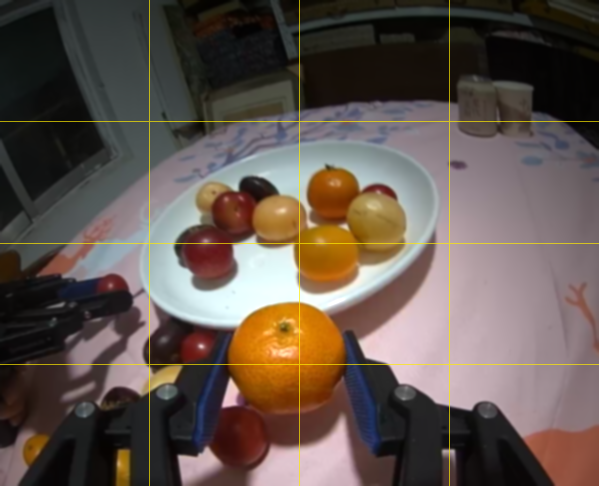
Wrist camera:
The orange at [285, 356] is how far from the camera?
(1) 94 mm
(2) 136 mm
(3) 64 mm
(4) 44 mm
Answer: 1
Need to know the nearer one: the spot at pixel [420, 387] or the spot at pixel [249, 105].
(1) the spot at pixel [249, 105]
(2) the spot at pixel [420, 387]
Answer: 2
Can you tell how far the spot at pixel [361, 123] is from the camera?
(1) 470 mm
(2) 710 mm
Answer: 1
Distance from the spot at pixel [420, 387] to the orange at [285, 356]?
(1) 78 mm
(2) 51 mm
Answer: 1
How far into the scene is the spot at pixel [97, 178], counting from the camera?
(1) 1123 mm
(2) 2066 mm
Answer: 1
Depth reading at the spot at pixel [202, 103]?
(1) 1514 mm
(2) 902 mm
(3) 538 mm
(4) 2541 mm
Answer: 1
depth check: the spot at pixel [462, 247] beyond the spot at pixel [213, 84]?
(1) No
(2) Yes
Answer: 1
